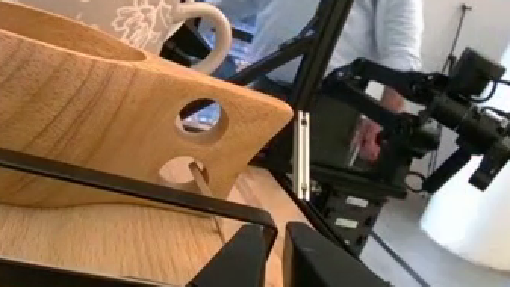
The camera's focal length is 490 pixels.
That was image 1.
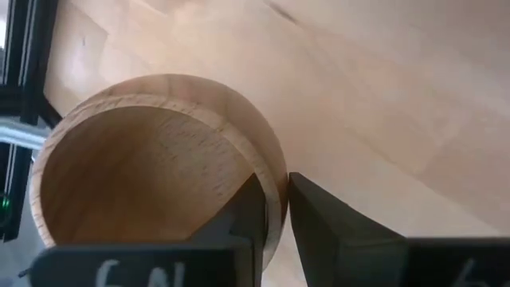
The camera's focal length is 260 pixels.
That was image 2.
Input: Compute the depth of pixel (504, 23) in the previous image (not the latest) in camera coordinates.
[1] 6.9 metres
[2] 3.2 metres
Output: 2
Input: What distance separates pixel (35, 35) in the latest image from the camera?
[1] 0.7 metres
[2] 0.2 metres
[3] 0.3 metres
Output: 3
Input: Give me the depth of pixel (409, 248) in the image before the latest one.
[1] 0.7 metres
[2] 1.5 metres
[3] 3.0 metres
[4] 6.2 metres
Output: 3
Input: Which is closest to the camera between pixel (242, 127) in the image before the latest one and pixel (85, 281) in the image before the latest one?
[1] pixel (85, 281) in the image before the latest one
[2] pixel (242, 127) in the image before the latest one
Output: 1
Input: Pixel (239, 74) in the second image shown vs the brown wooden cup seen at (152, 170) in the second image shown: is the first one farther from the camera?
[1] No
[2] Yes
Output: 2
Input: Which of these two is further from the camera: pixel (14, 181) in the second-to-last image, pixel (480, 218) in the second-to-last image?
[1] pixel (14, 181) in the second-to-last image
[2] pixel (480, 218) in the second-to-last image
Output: 2
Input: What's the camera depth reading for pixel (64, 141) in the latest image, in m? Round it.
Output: 0.1 metres
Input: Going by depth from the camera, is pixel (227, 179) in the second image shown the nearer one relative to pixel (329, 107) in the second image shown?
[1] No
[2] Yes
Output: 2
